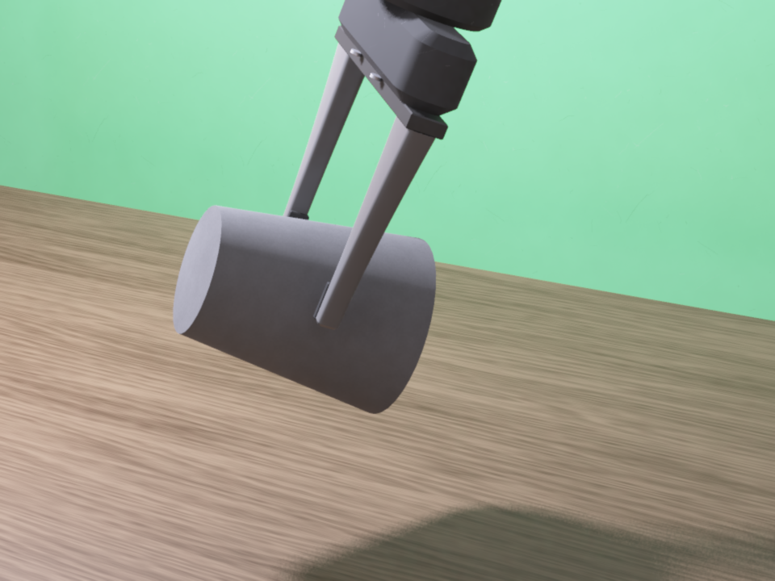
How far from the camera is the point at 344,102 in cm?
69.2

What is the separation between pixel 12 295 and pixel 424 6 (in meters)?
0.494

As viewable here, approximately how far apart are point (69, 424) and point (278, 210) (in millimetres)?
512

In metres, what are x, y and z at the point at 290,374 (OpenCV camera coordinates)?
(-0.039, 0.033, 0.667)

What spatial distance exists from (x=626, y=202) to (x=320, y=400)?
14.50 inches

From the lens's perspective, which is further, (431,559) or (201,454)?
(201,454)

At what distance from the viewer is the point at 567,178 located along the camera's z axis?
1164mm

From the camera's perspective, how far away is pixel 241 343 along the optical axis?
65.3 centimetres

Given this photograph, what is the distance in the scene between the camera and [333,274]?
0.632m

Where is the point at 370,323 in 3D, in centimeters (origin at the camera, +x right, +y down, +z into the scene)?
(-0.7, 1.3, 65.3)

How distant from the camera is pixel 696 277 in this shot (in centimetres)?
112.9

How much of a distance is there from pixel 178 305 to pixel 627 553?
208 mm

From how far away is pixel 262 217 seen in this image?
2.165ft

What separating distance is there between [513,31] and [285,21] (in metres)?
0.195

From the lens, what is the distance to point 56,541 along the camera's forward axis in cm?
69.3

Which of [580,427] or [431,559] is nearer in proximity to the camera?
[431,559]

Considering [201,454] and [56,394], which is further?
[56,394]

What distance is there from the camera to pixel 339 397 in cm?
67.8

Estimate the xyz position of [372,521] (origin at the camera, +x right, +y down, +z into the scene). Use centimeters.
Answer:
(-0.6, 9.8, 71.4)

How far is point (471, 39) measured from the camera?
118.0 centimetres

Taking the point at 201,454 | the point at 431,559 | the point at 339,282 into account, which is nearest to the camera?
the point at 339,282

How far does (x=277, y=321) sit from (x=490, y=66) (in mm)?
568

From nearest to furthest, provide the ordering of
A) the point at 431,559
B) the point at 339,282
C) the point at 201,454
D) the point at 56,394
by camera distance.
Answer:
the point at 339,282 → the point at 431,559 → the point at 201,454 → the point at 56,394
